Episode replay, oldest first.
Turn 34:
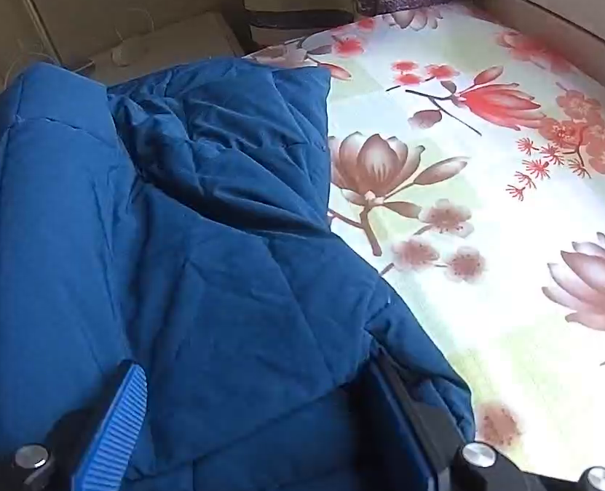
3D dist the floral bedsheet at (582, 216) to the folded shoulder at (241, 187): 15 centimetres
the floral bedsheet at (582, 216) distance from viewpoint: 17 centimetres
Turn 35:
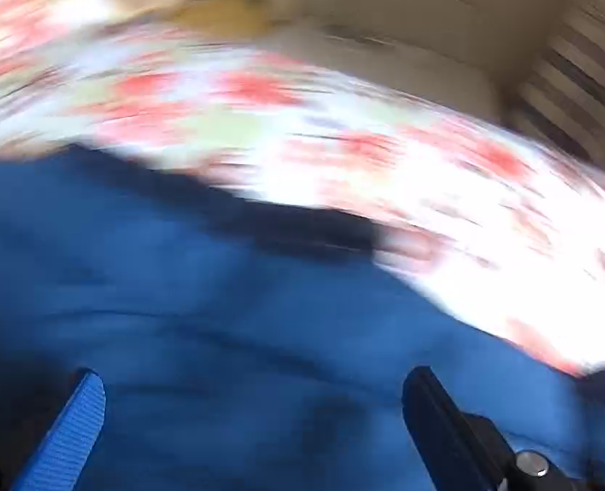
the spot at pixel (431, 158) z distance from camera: 36 centimetres
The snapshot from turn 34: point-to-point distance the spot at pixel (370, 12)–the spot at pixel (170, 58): 52 centimetres
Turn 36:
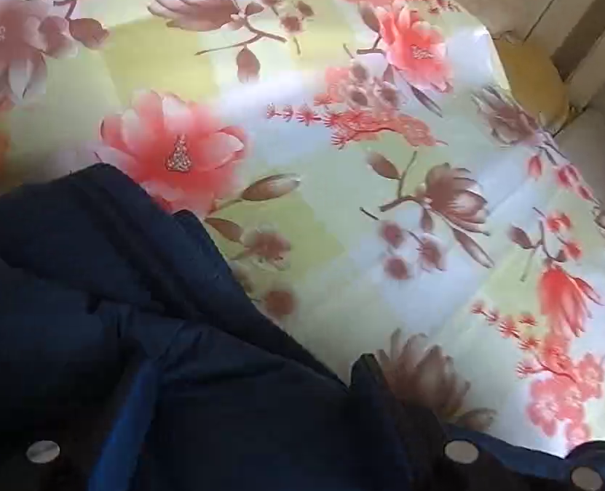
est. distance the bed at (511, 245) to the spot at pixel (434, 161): 7 centimetres
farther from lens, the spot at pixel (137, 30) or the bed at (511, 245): the bed at (511, 245)
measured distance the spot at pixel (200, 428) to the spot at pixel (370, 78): 25 centimetres
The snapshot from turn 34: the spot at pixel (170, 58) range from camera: 73 centimetres
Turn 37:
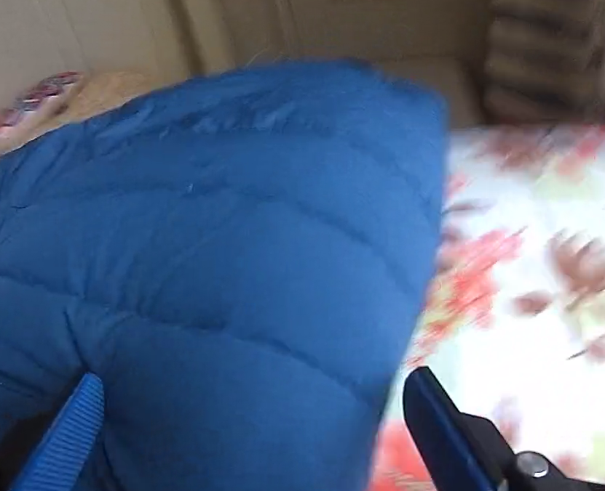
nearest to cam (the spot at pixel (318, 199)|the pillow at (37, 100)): the spot at pixel (318, 199)
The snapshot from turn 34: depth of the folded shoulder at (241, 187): 15 centimetres
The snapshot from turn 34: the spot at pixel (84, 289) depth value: 12 centimetres
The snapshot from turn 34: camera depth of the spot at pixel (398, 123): 23 centimetres
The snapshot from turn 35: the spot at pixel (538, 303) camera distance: 27 centimetres
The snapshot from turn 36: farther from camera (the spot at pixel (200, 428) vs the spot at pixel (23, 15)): the spot at pixel (23, 15)
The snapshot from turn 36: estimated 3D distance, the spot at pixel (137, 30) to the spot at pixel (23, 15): 6 centimetres
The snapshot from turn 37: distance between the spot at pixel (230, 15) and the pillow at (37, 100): 51 centimetres
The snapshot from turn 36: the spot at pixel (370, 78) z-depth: 29 centimetres
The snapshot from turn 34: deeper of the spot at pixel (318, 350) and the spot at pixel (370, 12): the spot at pixel (370, 12)
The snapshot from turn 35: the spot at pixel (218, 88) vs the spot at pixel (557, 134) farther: the spot at pixel (557, 134)
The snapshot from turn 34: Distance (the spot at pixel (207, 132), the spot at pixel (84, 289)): 9 centimetres
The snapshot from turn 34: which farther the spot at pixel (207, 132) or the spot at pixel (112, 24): the spot at pixel (112, 24)
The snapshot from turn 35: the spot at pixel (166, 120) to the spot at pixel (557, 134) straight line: 72 centimetres
